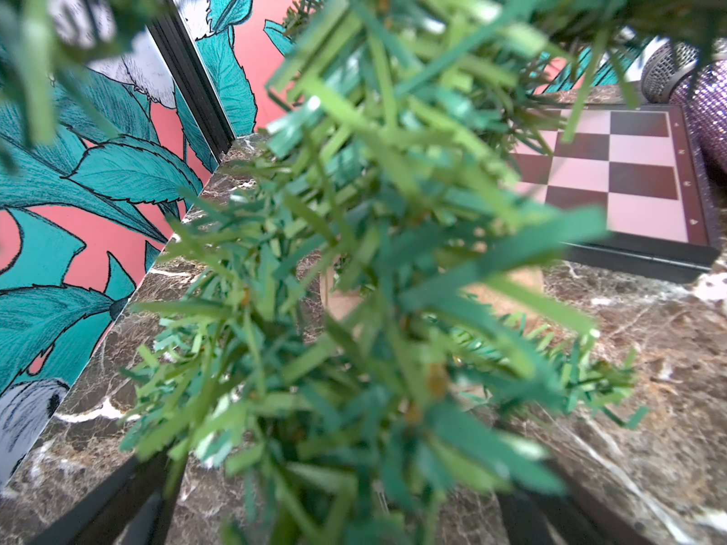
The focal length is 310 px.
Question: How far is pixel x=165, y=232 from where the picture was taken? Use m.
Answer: Around 0.359 metres.

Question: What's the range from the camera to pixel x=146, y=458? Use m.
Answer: Around 0.072 metres.

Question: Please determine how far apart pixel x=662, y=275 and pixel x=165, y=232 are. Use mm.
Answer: Around 452 millimetres.

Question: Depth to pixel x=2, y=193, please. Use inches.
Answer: Around 8.0 inches.

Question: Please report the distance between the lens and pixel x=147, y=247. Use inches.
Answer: Around 13.2 inches.

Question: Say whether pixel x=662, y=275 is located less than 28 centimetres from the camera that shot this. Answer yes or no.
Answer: Yes.

